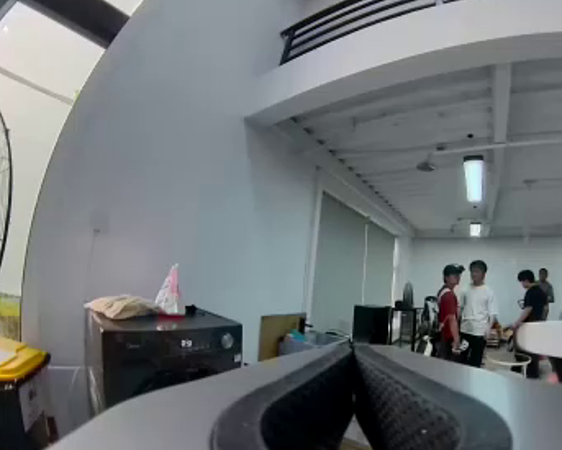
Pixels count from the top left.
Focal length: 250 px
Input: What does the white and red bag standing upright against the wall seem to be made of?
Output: Thin plastic
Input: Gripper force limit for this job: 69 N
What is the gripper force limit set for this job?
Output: 69 N
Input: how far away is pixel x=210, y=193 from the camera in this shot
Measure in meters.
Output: approx. 1.89m
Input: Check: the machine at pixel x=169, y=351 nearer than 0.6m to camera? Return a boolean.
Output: false
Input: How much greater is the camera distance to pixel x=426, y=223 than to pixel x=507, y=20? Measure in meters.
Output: approx. 3.83m
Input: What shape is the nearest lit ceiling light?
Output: It is a long, narrow rectangle.
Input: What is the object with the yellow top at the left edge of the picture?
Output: It looks like a dark bin with a yellow lid.
